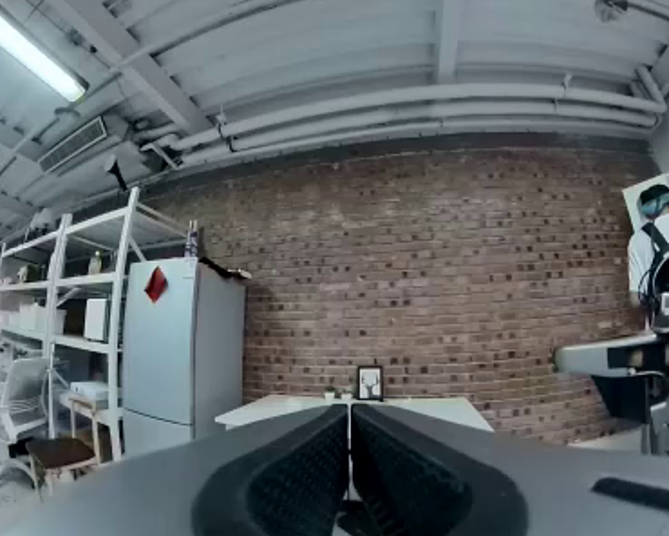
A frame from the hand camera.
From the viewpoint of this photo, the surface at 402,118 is 1.69 meters away.
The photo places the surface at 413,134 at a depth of 1.91 meters.
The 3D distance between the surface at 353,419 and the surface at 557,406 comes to 1.97 meters.
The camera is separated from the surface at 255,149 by 1.95 meters.
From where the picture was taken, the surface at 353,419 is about 0.10 meters away.
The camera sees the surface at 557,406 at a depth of 1.28 meters.
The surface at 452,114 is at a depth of 1.61 meters.
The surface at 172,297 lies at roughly 1.31 meters from the camera.
